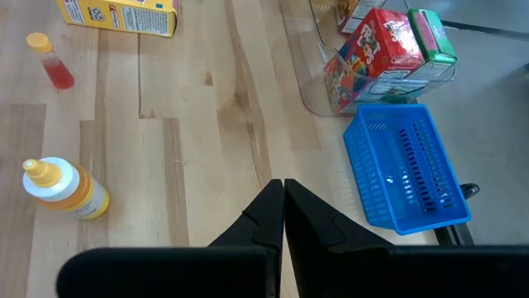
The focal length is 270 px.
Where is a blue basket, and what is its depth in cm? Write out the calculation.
Position in the image: (414, 203)
Edge pixels: (356, 179), (445, 154)
Size in the image = sqrt((445 - 356)**2 + (179 - 154)**2) = 92 px
True size ~ 11.5 cm
Depth = focal length * true size / size in the image = 270 * 11.5 / 92 = 33.8 cm
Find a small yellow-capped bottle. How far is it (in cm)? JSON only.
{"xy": [64, 189], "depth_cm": 17.7}
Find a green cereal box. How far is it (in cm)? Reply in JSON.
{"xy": [440, 56], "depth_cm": 28.5}
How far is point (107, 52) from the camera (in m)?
0.32
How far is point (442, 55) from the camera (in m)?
0.29
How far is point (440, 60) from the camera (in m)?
0.28
